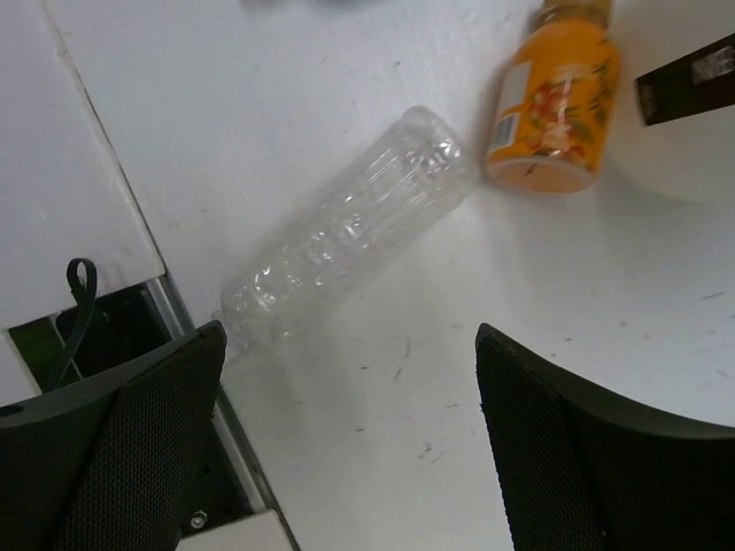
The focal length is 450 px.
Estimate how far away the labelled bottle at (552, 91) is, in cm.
25.0
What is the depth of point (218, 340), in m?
0.14
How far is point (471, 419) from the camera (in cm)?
34.9
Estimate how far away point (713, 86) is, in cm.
19.5
